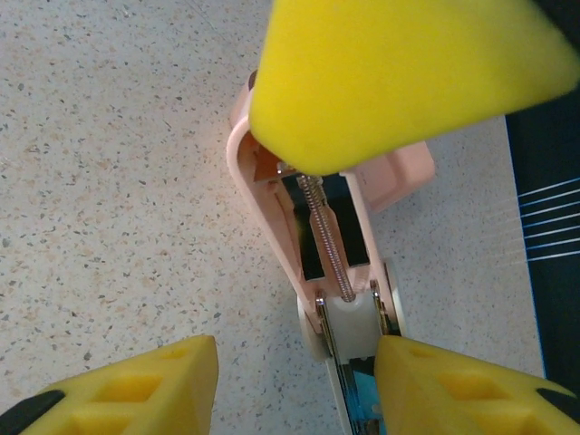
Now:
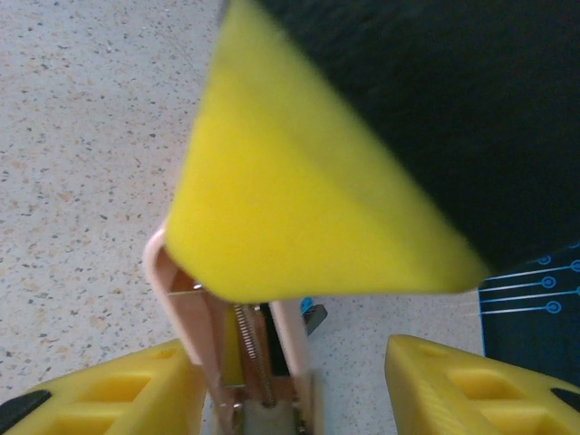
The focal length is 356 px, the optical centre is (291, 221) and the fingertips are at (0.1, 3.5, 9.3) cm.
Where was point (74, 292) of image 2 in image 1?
[124, 255]
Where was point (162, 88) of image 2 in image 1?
[183, 49]
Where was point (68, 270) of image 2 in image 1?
[116, 235]
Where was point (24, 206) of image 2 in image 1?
[68, 176]
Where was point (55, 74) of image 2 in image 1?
[78, 44]
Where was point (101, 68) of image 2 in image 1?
[121, 34]
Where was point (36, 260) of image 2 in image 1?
[86, 227]
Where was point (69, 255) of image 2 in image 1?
[114, 220]
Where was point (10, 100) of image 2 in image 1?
[40, 73]
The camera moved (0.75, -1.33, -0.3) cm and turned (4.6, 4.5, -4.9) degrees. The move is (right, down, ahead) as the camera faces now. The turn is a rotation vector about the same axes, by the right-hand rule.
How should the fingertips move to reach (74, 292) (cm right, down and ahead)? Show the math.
Match in image 1: (124, 255)
Lens distortion: small
With the camera's turn undone = (124, 255) rotated by (-4.6, -4.5, 4.9) degrees = (83, 270)
Parallax in y = 270 − 292 = -22 px
Pixels from centre = 270 − 221 = 49 px
Depth = (focal length × move down − pixels from centre × move ahead) / parallax = (356 × (-1.33) − 49 × (-0.3)) / (-22) = (-473.48 − (-14.7)) / (-22) = -458.78 / (-22) = 20.9 cm
Right of the camera = (x − centre x) × depth / focal length = (74 − 291) × 20.9 / 356 = -12.7 cm
Down from the camera = (y − centre y) × depth / focal length = (292 − 221) × 20.9 / 356 = 4.2 cm
From the fingertips = (right, down, depth) − fingertips = (-12.7, 4.2, 20.9) − (0.1, 3.5, 9.3) = (-12.8, 0.7, 11.6) cm
Would the fingertips close on that exact spot? no
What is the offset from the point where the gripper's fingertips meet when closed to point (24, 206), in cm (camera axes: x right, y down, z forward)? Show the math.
Match in image 1: (68, 176)
Lens distortion: small
With the camera's turn undone = (68, 176) rotated by (-4.6, -4.5, 4.9) degrees = (33, 182)
Parallax in y = 182 − 206 = -24 px
Pixels from centre = 182 − 221 = -39 px
Depth = (focal length × move down − pixels from centre × move ahead) / parallax = (356 × (-1.33) − (-39) × (-0.3)) / (-24) = (-473.48 − 11.7) / (-24) = -485.18 / (-24) = 20.2 cm
Right of the camera ≈ -15.3 cm
Down from the camera ≈ -0.9 cm
From the fingertips = (right, down, depth) − fingertips = (-15.3, -0.9, 20.2) − (0.1, 3.5, 9.3) = (-15.4, -4.4, 10.9) cm
Would the fingertips close on that exact spot? no
